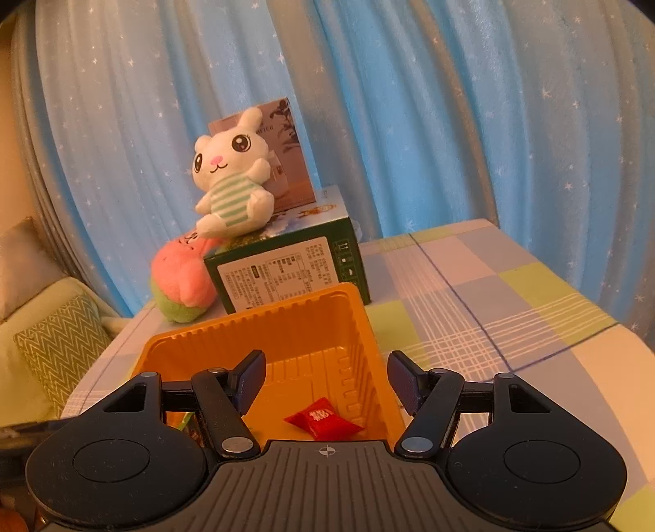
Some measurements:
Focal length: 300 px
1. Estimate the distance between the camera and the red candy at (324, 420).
23.6 cm, roughly.
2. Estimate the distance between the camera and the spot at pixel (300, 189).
47.6 cm, roughly.
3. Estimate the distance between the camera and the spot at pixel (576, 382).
20.4 cm, roughly.
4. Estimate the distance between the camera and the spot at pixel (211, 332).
33.6 cm, roughly.
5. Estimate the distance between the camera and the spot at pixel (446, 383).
8.4 cm, roughly.
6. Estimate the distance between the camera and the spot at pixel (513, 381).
7.8 cm, roughly.
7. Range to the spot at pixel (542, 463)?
4.3 cm or so.
